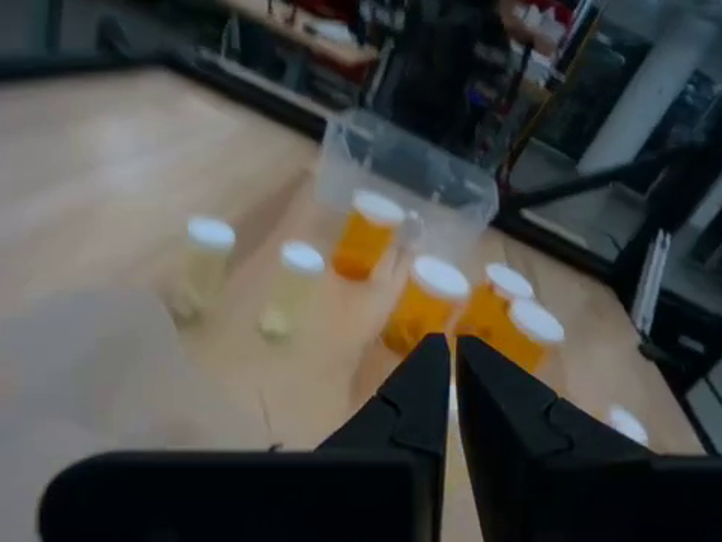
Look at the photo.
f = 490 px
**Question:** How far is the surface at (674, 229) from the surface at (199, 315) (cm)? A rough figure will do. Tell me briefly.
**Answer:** Roughly 64 cm in a straight line.

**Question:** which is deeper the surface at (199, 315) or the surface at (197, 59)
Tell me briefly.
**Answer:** The more distant is the surface at (197, 59).

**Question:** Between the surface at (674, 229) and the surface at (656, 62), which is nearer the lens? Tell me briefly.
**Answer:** The surface at (674, 229), I think.

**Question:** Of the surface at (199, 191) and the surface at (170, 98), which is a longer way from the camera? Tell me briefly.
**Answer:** That would be the surface at (170, 98).

